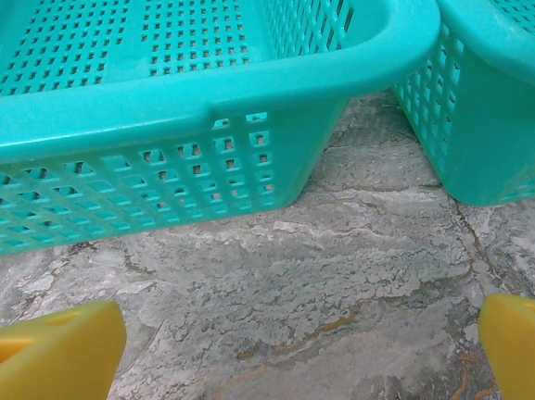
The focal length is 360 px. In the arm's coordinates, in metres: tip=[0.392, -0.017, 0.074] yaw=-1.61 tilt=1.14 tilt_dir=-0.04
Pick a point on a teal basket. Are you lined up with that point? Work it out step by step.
Teal basket: at (497, 107)
Where the gripper would land if lowered vertically: (303, 367)
Gap right in the image ≈ 0.060 m
Gap up in the image ≈ 0.052 m
Image right, in the arm's axes = (cos(yaw), sin(yaw)) = (cos(-1.61), sin(-1.61)) = (-0.039, -0.999)
Image up, in the arm's axes = (-sin(yaw), cos(yaw)) = (0.999, -0.039)
Move = gap right * image right + gap up * image up = 0.060 * (-0.039, -0.999) + 0.052 * (0.999, -0.039) = (0.050, -0.062) m
Goal = tip + move = (0.392, -0.017) + (0.050, -0.062) = (0.442, -0.079) m
Length of the move = sqrt(0.050^2 + (-0.062)^2) = 0.080 m
Lined up (within 0.02 m)? 0.080 >= 0.02, so no
